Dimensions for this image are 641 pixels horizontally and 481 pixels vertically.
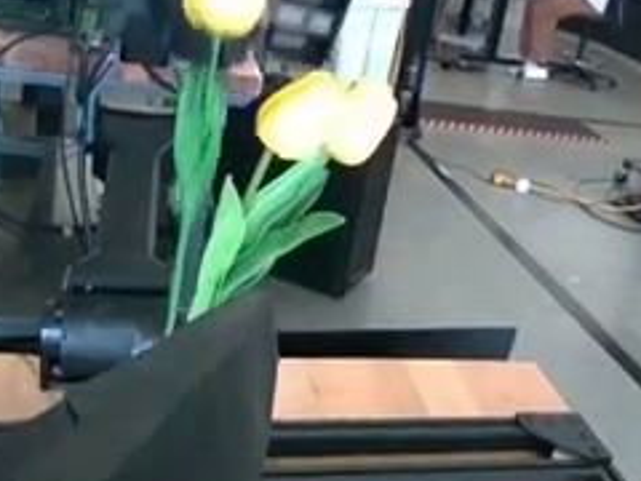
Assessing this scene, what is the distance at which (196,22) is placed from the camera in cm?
40.0

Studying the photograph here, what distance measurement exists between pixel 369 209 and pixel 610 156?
219.5cm

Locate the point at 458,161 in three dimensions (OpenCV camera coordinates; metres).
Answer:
(0.653, -0.373, 4.026)

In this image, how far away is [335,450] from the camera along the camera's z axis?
66.4cm

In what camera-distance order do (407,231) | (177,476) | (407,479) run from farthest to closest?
(407,231) → (407,479) → (177,476)

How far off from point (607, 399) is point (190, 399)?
8.222 feet

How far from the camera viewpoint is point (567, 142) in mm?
4514

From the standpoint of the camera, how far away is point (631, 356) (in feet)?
8.692

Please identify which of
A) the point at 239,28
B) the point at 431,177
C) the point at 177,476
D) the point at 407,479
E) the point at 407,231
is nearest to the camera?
the point at 177,476

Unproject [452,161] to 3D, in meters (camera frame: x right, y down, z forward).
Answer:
(0.627, -0.373, 4.022)

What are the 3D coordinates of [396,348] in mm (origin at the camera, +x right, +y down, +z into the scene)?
(77, 106, 860)

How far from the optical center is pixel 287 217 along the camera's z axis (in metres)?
0.460

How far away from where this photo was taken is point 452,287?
2939 mm

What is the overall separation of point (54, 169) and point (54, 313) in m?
2.581

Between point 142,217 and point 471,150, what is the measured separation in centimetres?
375.3

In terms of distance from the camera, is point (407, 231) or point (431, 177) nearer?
point (407, 231)

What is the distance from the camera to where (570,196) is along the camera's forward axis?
386.3 centimetres

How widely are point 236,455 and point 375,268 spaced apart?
2.898 metres

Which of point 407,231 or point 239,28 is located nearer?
point 239,28

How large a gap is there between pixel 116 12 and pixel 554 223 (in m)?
3.397

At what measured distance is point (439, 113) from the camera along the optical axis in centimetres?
462.6

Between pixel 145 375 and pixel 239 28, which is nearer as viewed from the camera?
pixel 145 375

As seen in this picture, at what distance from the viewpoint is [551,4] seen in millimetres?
4834
